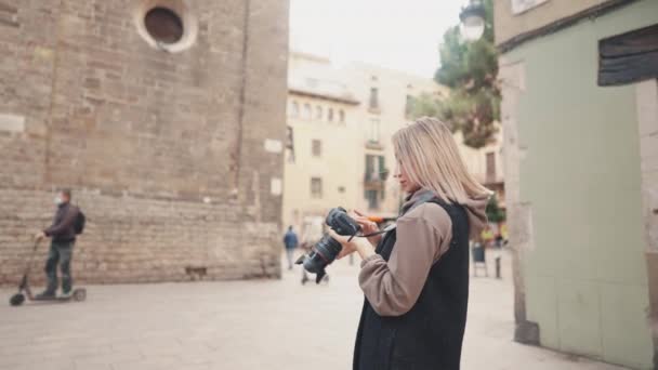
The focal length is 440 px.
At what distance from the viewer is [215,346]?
169 inches

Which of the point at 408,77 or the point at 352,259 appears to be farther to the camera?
the point at 408,77

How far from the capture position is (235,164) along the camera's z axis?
416 inches

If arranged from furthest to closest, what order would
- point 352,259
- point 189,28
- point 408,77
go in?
point 408,77 > point 352,259 > point 189,28

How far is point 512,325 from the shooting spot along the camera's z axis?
5.50 metres

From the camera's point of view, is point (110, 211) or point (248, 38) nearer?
point (110, 211)

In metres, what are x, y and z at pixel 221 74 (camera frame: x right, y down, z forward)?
(-2.60, -2.67, 10.53)

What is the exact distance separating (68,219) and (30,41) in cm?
411

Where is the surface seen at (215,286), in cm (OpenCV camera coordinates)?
(-233, 209, 900)

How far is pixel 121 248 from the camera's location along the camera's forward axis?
351 inches

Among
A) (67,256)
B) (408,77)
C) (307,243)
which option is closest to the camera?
(67,256)

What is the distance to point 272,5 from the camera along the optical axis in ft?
37.3

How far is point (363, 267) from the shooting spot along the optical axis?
1.59m

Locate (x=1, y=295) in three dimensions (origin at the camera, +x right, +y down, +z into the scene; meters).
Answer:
(-5.25, 1.78, 7.00)

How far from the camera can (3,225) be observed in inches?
311

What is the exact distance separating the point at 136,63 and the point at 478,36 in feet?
23.4

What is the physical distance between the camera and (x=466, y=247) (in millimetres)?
1551

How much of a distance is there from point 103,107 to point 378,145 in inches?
981

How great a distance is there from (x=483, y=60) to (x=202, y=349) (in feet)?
48.2

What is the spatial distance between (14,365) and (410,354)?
370 centimetres

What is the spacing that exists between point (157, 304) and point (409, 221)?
613 cm

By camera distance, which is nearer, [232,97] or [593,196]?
[593,196]

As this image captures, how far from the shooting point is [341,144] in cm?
3027
